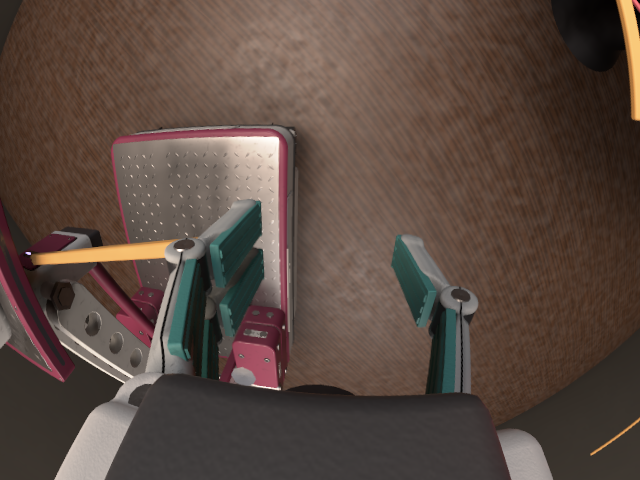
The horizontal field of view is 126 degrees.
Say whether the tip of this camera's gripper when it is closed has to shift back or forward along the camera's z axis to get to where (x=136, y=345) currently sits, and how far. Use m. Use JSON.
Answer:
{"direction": "forward", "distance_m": 0.256}

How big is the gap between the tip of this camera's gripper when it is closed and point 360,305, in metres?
1.012

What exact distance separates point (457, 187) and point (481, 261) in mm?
316

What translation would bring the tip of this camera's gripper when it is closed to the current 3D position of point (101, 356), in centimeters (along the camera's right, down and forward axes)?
(-30.9, 15.4, 17.0)

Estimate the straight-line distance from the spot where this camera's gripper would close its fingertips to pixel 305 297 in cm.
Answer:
100.0

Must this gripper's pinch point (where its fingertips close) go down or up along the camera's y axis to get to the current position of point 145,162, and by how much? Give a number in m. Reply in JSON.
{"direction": "up", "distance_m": 0.218}

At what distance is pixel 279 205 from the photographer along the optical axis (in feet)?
2.265

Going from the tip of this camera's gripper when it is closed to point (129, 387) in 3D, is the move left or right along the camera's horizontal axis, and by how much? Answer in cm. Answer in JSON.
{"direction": "left", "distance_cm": 3.9}

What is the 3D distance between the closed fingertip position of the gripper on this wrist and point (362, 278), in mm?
935

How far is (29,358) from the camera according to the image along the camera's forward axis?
197 millimetres

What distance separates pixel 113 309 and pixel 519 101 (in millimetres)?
2063

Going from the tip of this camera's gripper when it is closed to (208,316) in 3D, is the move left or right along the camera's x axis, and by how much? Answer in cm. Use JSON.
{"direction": "left", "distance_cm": 4.5}

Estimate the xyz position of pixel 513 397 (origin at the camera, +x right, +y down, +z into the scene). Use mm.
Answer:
(1234, 1004, 1370)

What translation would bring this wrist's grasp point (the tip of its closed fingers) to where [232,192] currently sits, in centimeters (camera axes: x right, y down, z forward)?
(-21.8, -12.6, 55.2)

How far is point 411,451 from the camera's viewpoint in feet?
0.054

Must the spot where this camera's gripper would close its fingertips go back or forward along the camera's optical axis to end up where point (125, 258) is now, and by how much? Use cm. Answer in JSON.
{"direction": "forward", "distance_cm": 2.4}

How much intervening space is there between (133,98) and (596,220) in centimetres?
188.8

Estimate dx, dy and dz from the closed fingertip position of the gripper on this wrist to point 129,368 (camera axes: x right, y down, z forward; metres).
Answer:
(-0.308, 0.196, 0.231)

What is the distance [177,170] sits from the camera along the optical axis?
669 millimetres

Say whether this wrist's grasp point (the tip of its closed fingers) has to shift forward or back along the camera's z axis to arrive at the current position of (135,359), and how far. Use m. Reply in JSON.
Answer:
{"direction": "forward", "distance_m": 0.265}
